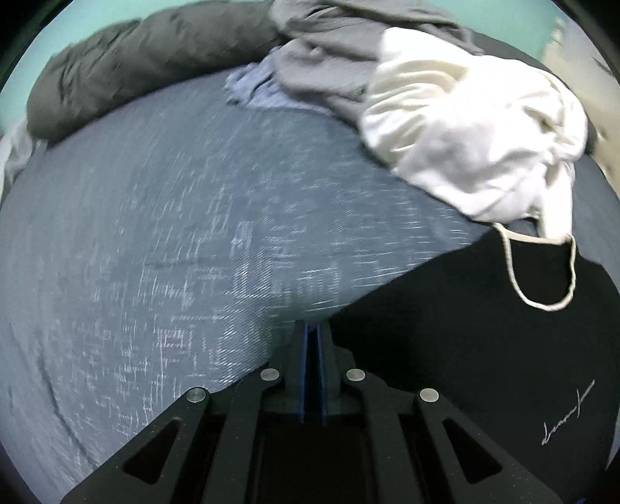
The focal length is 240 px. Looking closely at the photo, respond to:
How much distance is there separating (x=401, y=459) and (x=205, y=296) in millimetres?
127

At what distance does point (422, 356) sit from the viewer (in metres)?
0.102

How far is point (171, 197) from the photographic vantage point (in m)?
0.166

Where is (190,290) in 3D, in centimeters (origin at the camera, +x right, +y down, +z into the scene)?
(-7.3, 1.6, 13.1)

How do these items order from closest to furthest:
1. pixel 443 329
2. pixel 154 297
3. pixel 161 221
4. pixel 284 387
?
1. pixel 284 387
2. pixel 443 329
3. pixel 154 297
4. pixel 161 221

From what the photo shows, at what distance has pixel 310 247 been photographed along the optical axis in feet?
0.486

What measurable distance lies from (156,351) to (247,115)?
24.6 centimetres

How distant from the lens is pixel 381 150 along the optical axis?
0.559 feet

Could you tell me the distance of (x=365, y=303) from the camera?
121mm

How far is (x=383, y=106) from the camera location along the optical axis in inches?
5.69

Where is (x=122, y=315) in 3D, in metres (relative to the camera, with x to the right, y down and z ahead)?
(-0.126, 0.034, 0.121)

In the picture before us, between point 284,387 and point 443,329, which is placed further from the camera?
point 443,329

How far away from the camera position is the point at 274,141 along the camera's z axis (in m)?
0.199

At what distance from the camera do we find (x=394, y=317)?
114 millimetres

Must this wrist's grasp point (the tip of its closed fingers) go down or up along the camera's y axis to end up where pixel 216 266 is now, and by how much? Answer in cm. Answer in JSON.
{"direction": "up", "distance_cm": 3.4}

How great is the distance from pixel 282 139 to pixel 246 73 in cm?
19.9

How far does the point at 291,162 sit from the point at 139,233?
0.448 feet

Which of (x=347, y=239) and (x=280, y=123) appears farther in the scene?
(x=280, y=123)

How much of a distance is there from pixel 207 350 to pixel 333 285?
0.081 metres

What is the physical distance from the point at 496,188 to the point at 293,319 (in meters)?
0.186

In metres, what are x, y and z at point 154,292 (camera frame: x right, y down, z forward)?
(-0.101, 0.018, 0.130)

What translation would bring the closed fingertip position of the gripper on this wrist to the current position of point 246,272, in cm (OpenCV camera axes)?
(-3.8, -3.0, 0.8)

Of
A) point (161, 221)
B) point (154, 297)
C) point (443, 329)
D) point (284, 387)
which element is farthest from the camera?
point (161, 221)

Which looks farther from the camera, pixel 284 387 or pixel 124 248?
pixel 124 248

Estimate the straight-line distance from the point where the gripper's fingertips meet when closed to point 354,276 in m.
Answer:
0.040

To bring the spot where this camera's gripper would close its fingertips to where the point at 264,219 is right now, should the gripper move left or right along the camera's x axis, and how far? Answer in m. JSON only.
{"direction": "left", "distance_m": 0.031}

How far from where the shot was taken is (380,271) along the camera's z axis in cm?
14.3
